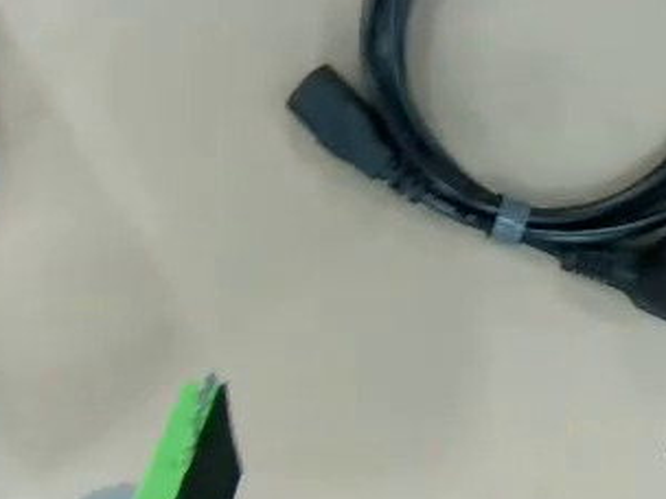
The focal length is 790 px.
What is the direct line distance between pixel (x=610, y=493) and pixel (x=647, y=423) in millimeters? 34 mm
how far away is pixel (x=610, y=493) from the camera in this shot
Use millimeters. 302 mm
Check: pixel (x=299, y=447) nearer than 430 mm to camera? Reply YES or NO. YES
